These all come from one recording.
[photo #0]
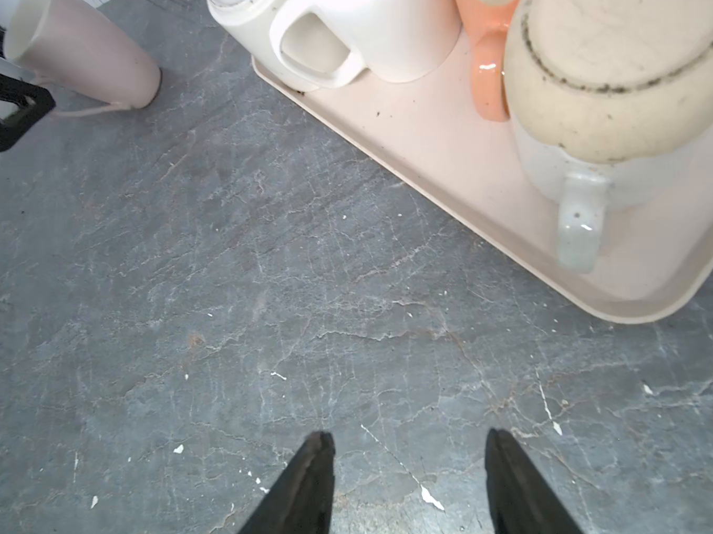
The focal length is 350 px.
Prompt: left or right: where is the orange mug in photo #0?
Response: Right

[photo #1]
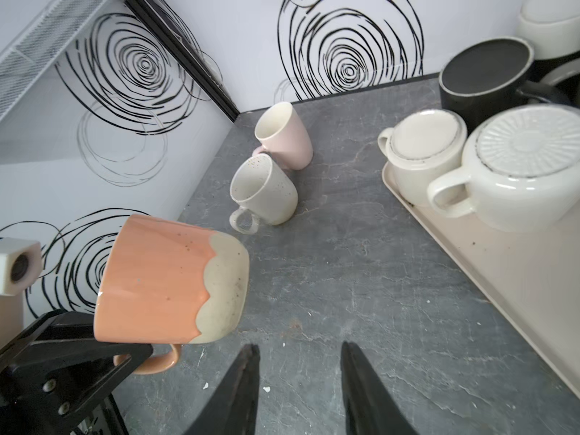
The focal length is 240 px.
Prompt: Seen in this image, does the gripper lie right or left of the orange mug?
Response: Right

